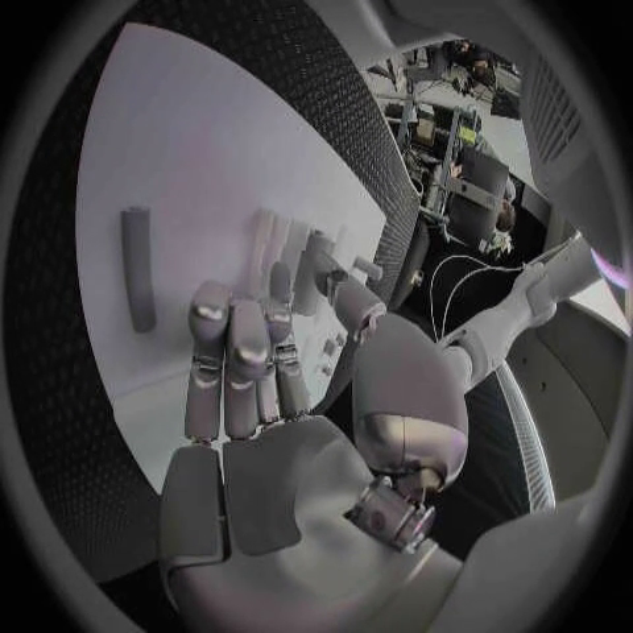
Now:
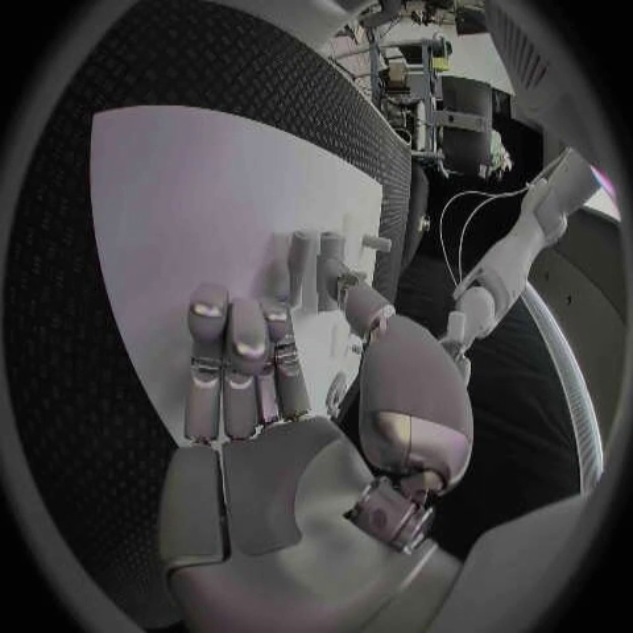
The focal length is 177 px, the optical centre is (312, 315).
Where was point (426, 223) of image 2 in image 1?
[419, 278]
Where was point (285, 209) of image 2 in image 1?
[283, 187]
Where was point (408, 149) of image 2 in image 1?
[417, 198]
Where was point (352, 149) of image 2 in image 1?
[363, 169]
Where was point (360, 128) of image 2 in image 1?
[376, 152]
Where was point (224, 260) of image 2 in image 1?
[208, 205]
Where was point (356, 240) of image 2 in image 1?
[349, 256]
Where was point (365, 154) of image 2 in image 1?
[376, 182]
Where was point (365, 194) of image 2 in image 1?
[367, 216]
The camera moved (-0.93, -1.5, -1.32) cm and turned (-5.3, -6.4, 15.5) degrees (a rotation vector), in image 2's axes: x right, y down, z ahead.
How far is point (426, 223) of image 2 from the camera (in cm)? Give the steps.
Match in image 1: (419, 278)
Lens distortion: too large to triangulate
Depth by eye ≈ 143.4 cm
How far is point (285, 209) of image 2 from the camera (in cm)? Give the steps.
Match in image 1: (283, 187)
Lens distortion: too large to triangulate
Depth by eye ≈ 13.1 cm
